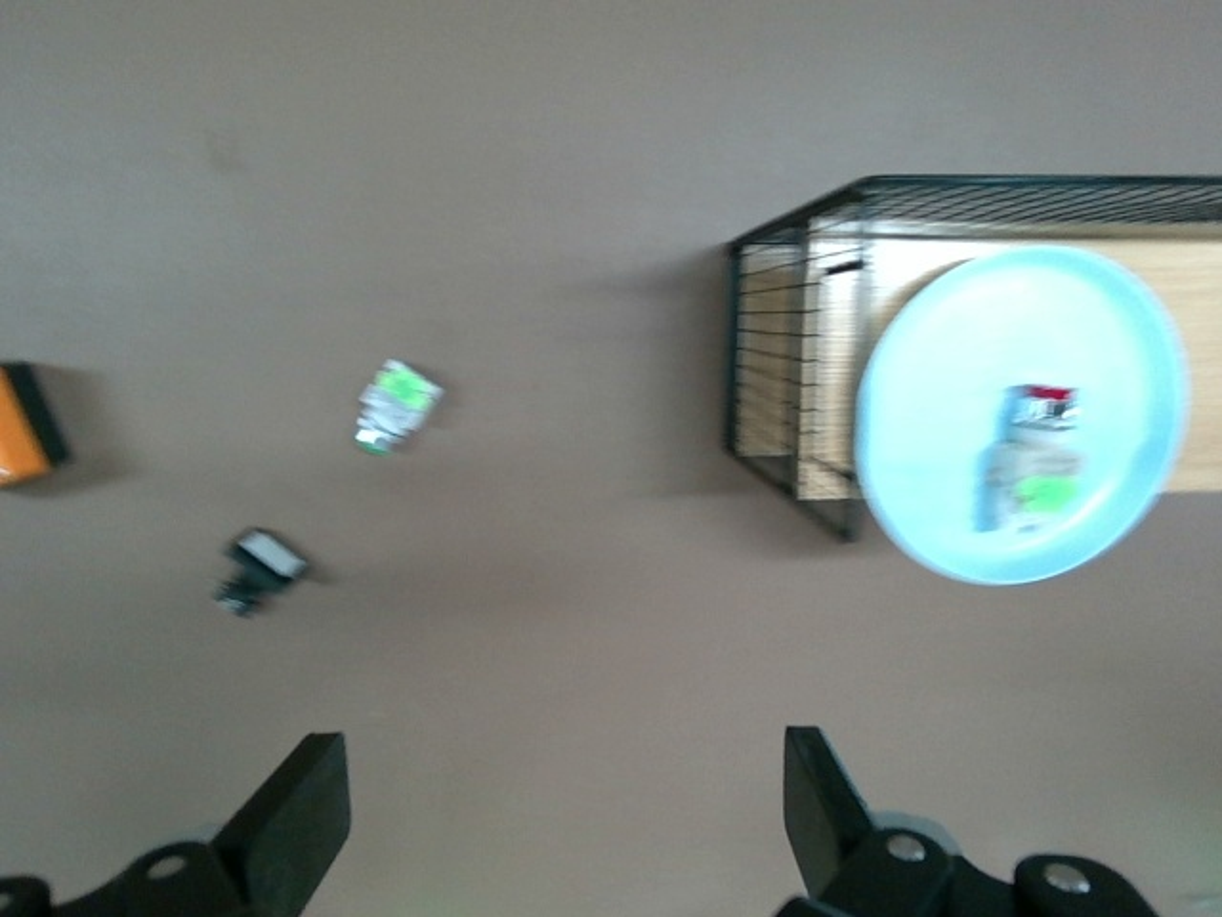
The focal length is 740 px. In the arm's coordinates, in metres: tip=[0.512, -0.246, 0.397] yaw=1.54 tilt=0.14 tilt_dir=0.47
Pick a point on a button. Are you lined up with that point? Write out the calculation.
Button: at (1045, 493)
Going straight down, the gripper lands at: (566, 436)
Error right in the image ≈ 0.269 m
Error up in the image ≈ -0.012 m
Image right, in the arm's axes = (cos(yaw), sin(yaw)) = (cos(1.54), sin(1.54)) = (0.031, 1.000)
Image up, in the arm's axes = (-sin(yaw), cos(yaw)) = (-1.000, 0.031)
Move = error right × image right + error up × image up = 0.269 × (0.031, 1.000) + (-0.012) × (-1.000, 0.031) = (0.020, 0.269) m
New position = tip + move = (0.512, -0.246) + (0.020, 0.269) = (0.532, 0.023) m
Distance to move = √(0.020² + 0.269²) = 0.270 m
Lined up (within 0.02 m)? 0.270 ≥ 0.02, so no
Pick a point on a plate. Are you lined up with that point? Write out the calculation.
Plate: at (934, 419)
Going straight down, the gripper lands at: (566, 436)
Error right in the image ≈ 0.203 m
Error up in the image ≈ 0.032 m
Image right, in the arm's axes = (cos(yaw), sin(yaw)) = (cos(1.54), sin(1.54)) = (0.031, 1.000)
Image up, in the arm's axes = (-sin(yaw), cos(yaw)) = (-1.000, 0.031)
Move = error right × image right + error up × image up = 0.203 × (0.031, 1.000) + 0.032 × (-1.000, 0.031) = (-0.026, 0.204) m
New position = tip + move = (0.512, -0.246) + (-0.026, 0.204) = (0.486, -0.042) m
Distance to move = √((-0.026)² + 0.204²) = 0.206 m
Lined up (within 0.02 m)? 0.206 ≥ 0.02, so no
